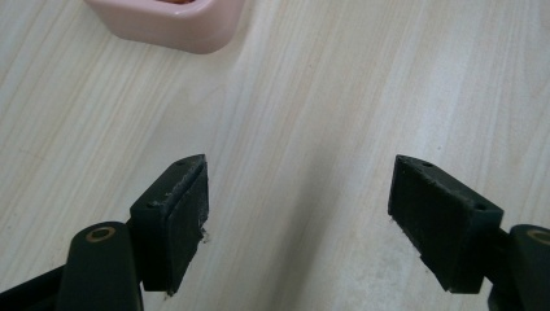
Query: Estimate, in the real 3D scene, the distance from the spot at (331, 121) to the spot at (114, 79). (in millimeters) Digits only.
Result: 133
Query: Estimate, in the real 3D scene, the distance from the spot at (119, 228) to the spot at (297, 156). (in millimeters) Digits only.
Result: 104
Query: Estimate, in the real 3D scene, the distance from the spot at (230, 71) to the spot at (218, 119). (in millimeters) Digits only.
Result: 30
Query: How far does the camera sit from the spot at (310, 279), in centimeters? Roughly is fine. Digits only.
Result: 14
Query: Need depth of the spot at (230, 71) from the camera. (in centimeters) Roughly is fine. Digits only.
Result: 17
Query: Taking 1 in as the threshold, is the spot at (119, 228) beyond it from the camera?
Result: Yes.
